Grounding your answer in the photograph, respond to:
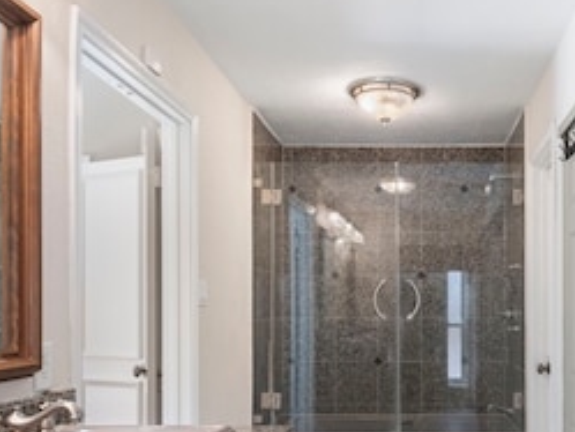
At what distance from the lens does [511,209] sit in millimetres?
3946

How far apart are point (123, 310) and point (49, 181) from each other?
4.04 ft

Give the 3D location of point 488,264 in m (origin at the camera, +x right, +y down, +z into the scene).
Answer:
(1.33, 0.32, 4.18)

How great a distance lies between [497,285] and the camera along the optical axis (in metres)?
4.10

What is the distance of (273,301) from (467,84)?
1.79m

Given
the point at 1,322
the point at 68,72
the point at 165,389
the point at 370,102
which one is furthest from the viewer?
the point at 370,102

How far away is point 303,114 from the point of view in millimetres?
3911

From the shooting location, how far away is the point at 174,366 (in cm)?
280

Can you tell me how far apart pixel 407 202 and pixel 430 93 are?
3.79 ft

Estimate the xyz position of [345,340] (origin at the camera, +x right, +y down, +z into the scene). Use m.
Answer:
(0.40, 0.85, 4.40)

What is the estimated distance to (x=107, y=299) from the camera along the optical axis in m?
3.09

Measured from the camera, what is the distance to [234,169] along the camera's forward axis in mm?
3536

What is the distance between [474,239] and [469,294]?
372mm

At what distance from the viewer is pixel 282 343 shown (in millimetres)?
4261

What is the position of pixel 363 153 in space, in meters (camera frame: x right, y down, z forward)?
(0.54, -0.40, 4.49)

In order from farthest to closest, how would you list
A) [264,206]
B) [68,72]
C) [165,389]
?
[264,206] → [165,389] → [68,72]

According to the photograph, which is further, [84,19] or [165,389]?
[165,389]

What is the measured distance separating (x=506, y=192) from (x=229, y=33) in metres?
2.04

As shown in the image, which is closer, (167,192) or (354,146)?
(167,192)

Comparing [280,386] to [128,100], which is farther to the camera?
[280,386]

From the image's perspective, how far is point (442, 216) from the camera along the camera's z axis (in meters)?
4.35

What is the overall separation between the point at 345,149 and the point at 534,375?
1.98 meters

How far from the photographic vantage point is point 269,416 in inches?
158
